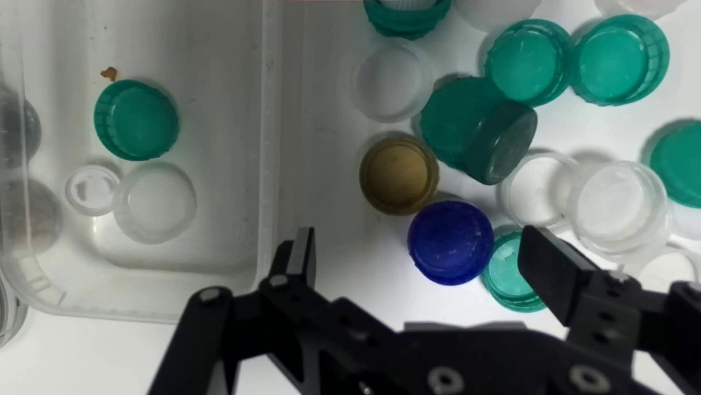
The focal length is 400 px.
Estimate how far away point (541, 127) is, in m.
0.20
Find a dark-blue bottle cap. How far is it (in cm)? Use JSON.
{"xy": [450, 242], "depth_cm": 20.2}
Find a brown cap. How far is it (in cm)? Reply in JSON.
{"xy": [399, 175], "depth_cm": 20.7}
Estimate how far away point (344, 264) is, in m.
0.22
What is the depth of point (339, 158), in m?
0.21
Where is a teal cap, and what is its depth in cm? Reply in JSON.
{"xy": [509, 274], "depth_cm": 21.0}
